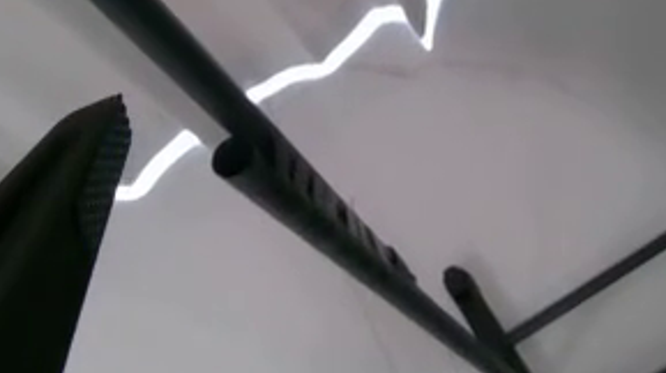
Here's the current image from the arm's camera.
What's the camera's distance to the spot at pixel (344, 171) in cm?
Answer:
123.6
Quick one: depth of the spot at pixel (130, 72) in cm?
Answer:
113.6
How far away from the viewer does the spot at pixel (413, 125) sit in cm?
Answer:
121.9
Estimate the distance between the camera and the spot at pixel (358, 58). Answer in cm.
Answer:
130.7
